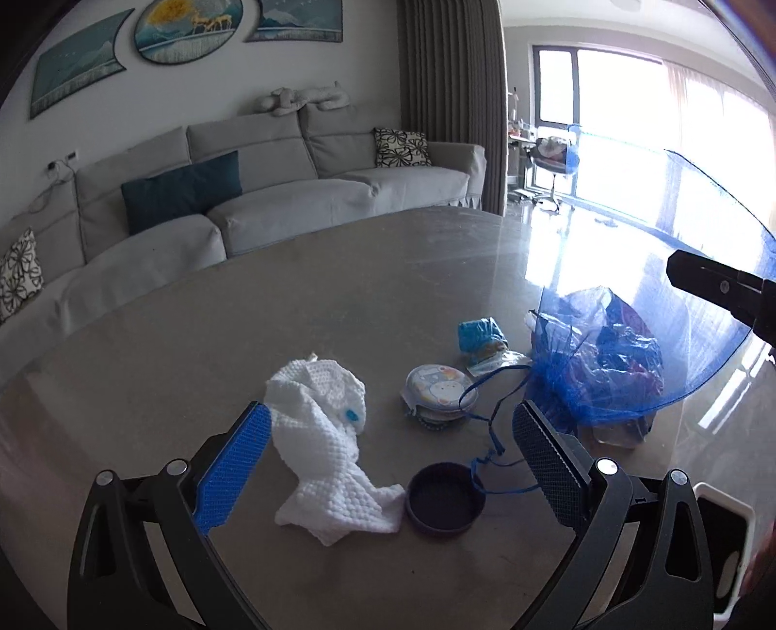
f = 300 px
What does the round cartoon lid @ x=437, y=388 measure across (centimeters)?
About 5.6 centimeters.
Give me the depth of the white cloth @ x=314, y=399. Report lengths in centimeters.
About 19.7 centimeters.
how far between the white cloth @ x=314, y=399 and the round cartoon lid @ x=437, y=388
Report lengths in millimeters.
About 91 millimeters.
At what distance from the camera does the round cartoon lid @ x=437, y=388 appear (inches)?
About 8.6 inches.
